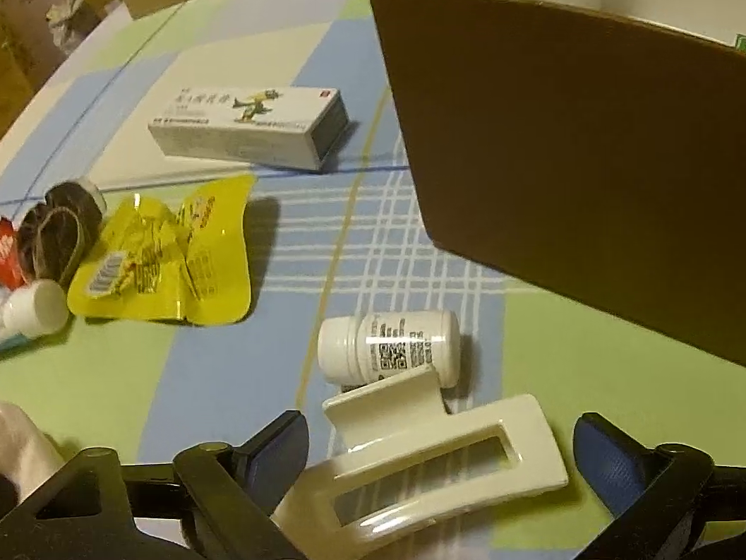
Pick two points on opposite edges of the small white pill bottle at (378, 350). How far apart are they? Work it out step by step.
Real size ≈ 4.9 cm
Edges: (317, 352), (460, 349)
Apparent size = sqrt((460 - 317)^2 + (352 - 349)^2) = 143 px
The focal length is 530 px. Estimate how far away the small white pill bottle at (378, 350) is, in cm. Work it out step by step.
Depth = focal length * real size / apparent size = 530 * 4.9 / 143 = 18.2 cm
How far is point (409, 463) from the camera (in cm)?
15.3
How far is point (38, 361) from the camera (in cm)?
22.4
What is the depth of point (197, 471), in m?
0.083
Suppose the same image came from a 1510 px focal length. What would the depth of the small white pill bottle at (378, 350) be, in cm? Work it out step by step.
Depth = focal length * real size / apparent size = 1510 * 4.9 / 143 = 51.7 cm
